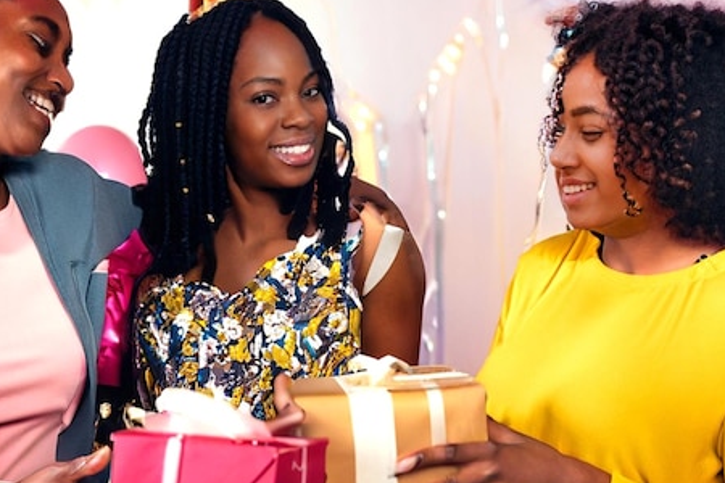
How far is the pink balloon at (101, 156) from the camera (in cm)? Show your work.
Opposite edges: (68, 136), (145, 181)
Physical span ~ 20.6 cm
Span in the image = sqrt((145 - 68)**2 + (181 - 136)**2) = 89 px
Focal length ~ 1260 px
Distance from the camera = focal length * physical span / span in the image = 1260 * 20.6 / 89 = 291.6 cm
